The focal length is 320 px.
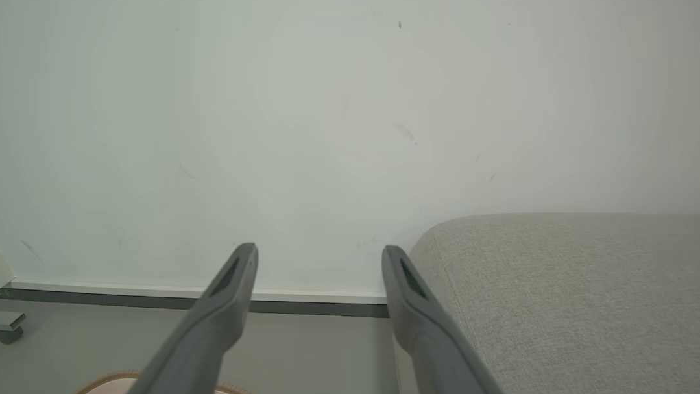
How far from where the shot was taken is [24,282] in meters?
0.730

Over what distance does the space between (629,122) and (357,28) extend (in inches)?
18.64

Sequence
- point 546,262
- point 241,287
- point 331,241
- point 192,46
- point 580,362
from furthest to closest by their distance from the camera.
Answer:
point 331,241 → point 192,46 → point 546,262 → point 580,362 → point 241,287

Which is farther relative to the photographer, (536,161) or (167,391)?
(536,161)

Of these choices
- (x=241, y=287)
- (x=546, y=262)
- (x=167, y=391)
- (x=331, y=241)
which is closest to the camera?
(x=167, y=391)

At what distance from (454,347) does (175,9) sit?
630 mm

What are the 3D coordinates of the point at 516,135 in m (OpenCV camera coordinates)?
(0.280, -0.102, 0.571)

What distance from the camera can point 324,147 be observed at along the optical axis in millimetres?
589

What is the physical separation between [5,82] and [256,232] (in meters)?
0.561

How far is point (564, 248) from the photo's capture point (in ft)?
1.195

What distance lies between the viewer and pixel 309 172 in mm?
608

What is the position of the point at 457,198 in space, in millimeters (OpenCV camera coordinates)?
(200, 5, 620)

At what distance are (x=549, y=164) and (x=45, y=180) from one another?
3.339 ft

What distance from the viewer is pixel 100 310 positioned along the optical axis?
0.734m

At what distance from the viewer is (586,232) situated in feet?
1.292

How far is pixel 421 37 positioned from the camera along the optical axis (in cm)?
52.0

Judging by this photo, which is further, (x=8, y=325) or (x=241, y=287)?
(x=8, y=325)

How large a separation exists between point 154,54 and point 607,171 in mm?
815

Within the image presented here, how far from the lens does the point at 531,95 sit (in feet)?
1.794

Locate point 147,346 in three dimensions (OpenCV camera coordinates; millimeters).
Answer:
(-459, 337, 637)

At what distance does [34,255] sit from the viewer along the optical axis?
0.703 metres

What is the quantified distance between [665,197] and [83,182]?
1150mm
